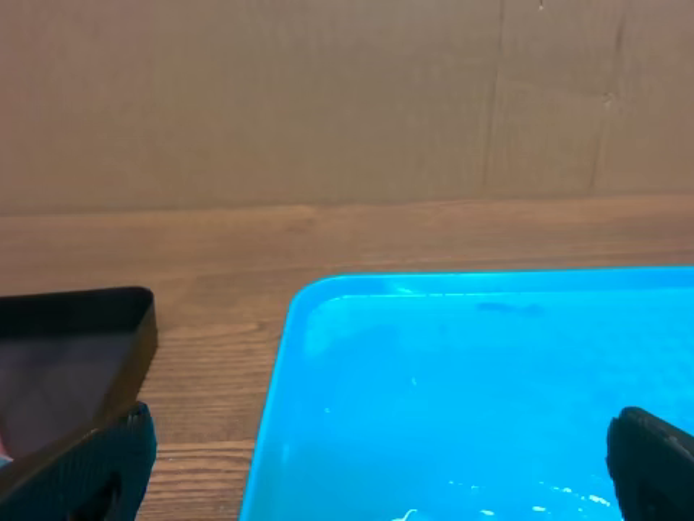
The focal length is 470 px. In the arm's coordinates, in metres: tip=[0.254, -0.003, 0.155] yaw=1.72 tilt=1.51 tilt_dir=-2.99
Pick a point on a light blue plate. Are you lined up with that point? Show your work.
Light blue plate: pixel (457, 377)
Going straight down, the gripper lands: below the picture
Gap right in the picture: about 0.053 m
Gap up in the picture: about 0.183 m
Picture right, in the arm's axes = (cos(yaw), sin(yaw)) = (cos(1.72), sin(1.72)) = (-0.149, 0.989)
Picture up, in the arm's axes = (-sin(yaw), cos(yaw)) = (-0.989, -0.149)
Move = gap right * picture right + gap up * picture up = 0.053 * (-0.149, 0.989) + 0.183 * (-0.989, -0.149) = (-0.189, 0.025) m
Goal = tip + move = (0.254, -0.003) + (-0.189, 0.025) = (0.065, 0.022) m
Distance to move = sqrt((-0.189)^2 + 0.025^2) = 0.191 m
Lined up (within 0.02 m)? 0.191 >= 0.02, so no
